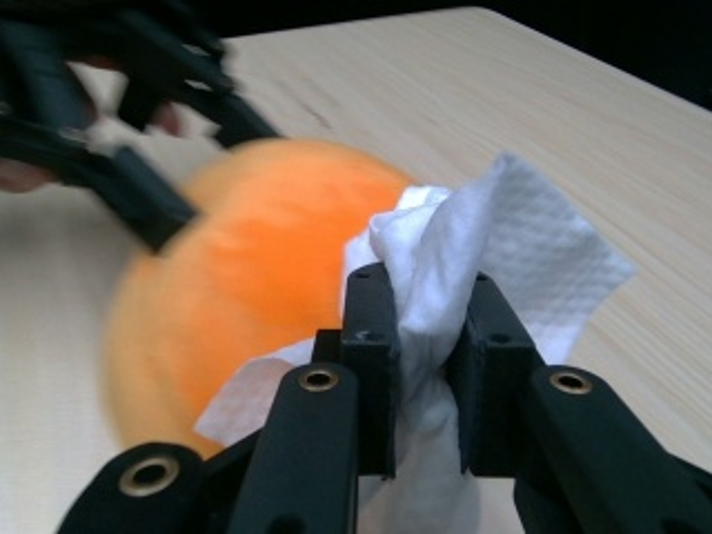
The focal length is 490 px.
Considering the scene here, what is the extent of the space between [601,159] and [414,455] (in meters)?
0.348

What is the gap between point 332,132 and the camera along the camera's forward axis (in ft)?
1.203

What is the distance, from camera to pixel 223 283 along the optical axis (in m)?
0.130

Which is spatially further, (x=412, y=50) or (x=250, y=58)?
(x=412, y=50)

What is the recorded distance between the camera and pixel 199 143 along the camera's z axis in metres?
0.346

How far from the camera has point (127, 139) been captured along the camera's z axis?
0.346 metres

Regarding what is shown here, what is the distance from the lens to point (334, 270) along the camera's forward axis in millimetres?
124

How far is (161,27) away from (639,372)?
26.0 centimetres

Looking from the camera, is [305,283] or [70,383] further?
[70,383]

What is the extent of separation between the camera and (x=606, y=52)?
1.436 m

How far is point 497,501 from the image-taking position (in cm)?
17.9

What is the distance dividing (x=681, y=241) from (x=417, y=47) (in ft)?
1.078

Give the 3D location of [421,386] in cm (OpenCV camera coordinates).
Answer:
(1.2, 2.1, 8.5)

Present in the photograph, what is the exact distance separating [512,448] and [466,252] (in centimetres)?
3.3

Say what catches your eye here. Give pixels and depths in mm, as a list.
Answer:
- blurred ball [239,277]: 128 mm
- wipe [517,243]: 103 mm

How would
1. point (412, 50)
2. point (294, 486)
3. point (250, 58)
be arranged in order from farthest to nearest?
point (412, 50)
point (250, 58)
point (294, 486)

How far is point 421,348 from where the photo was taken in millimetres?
82

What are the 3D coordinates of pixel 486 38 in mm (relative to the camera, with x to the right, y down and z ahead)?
(147, -257, 539)
